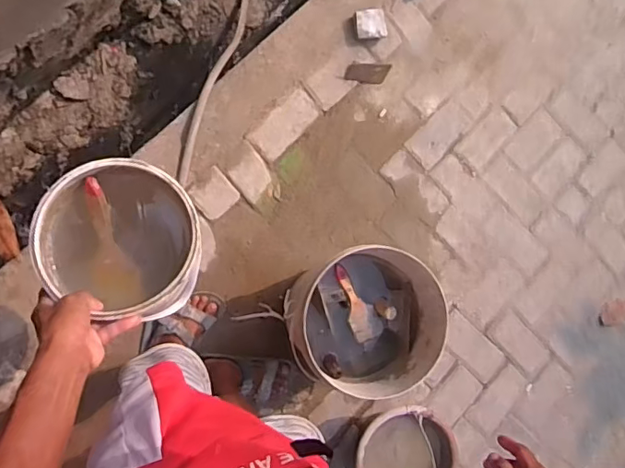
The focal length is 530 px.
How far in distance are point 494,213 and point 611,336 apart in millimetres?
493

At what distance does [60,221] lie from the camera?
0.633 meters

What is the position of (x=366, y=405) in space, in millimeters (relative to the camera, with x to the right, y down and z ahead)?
(137, 437, 1347)

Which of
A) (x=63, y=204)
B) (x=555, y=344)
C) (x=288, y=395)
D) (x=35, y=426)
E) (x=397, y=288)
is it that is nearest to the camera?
(x=35, y=426)

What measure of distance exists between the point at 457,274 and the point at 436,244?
0.101 metres

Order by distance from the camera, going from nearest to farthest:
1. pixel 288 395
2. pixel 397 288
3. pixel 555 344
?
pixel 397 288
pixel 288 395
pixel 555 344

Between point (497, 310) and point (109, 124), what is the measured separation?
3.976ft

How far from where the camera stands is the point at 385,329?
1.184 metres

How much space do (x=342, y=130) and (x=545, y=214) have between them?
616 mm

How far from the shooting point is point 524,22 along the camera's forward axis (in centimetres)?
151.7

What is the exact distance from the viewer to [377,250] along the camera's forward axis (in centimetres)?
111.3

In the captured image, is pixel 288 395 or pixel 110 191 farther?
pixel 288 395

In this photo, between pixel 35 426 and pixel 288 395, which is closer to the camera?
pixel 35 426

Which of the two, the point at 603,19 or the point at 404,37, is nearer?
the point at 404,37

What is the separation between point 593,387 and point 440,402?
46.6 cm

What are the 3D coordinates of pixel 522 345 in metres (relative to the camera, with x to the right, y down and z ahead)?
(0.571, 0.302, 1.442)

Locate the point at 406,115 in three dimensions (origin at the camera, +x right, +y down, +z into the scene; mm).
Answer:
(255, -320, 1431)

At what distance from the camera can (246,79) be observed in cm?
131.2

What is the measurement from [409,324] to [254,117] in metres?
0.629

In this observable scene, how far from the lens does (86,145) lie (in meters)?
1.515

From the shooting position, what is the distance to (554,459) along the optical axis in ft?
4.696

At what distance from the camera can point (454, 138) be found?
1.450 meters

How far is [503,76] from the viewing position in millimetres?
1510
